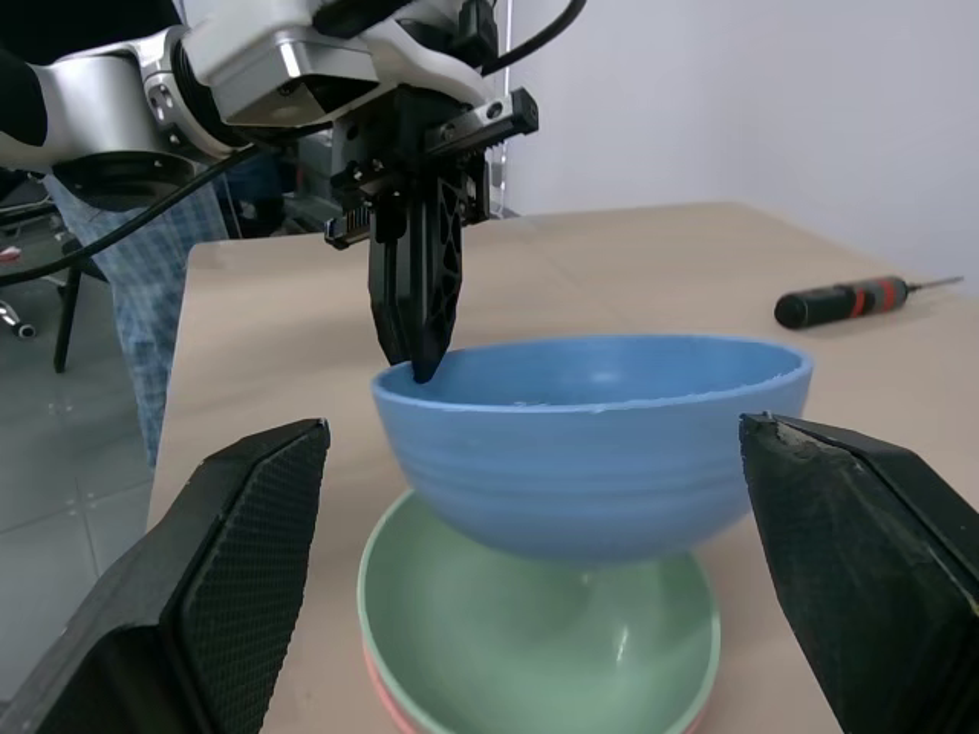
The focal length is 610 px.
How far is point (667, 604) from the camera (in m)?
0.247
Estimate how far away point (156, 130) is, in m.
0.311
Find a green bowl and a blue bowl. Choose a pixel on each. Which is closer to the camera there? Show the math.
Green bowl: pixel (534, 641), depth ≈ 27.0 cm
Blue bowl: pixel (595, 428), depth ≈ 14.8 cm
Compare the depths: 14.8 < 27.0
Closer to the camera: blue bowl
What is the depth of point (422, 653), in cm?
24.2
